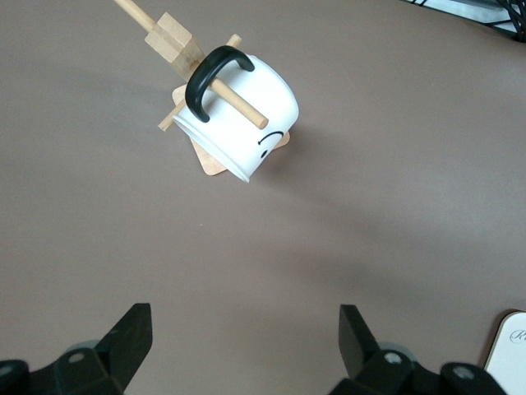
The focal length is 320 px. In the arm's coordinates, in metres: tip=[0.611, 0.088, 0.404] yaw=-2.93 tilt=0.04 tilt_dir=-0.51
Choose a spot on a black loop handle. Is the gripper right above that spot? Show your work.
Black loop handle: at (225, 53)
Where the gripper would land: (266, 221)
Gap right in the picture ≈ -0.019 m
Gap up in the picture ≈ 0.168 m
Picture right, in the arm's axes = (cos(yaw), sin(yaw)) = (cos(-2.93), sin(-2.93)) = (-0.978, -0.210)
Picture up, in the arm's axes = (-sin(yaw), cos(yaw)) = (0.210, -0.978)
Move = gap right · picture right + gap up · picture up = -0.019 · (-0.978, -0.210) + 0.168 · (0.210, -0.978) = (0.054, -0.160) m
Goal = tip + move = (0.611, 0.088) + (0.054, -0.160) = (0.665, -0.072) m
Distance to move = √(0.054² + (-0.160)²) = 0.169 m
Lined up (within 0.02 m)? 0.169 ≥ 0.02, so no
